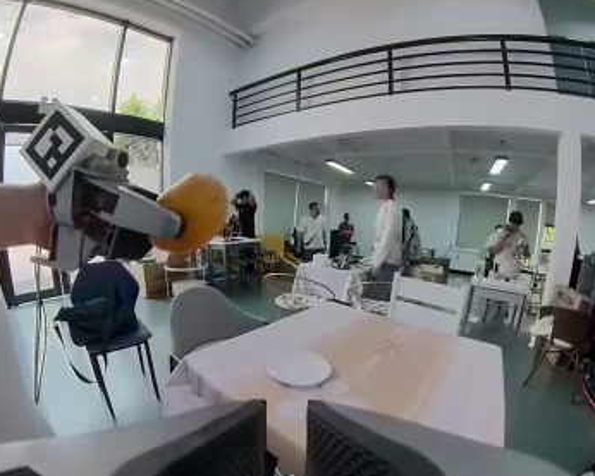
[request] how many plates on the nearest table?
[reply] There's one plate on it.
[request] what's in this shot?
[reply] A wide-angle view of a bright, high-ceilinged room with tables, chairs and several people, with a gripper on the left holding a rounded orange-yellow object.
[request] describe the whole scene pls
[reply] A cloth-covered table stands in the foreground of a large white room, with chairs around it and a dark bag on a chair to the left. A gripper with a black-and-white marker block holds a rounded orange-yellow item near tall windows. Further back, several people stand near other tables, and a balcony with a black railing runs above.
[request] How far does the camera sit from the food at (195, 208), in mm?
[reply] 240
[request] Compute the depth of the plate at (298, 368) in camera coordinates. Use mm.
[reply] 569
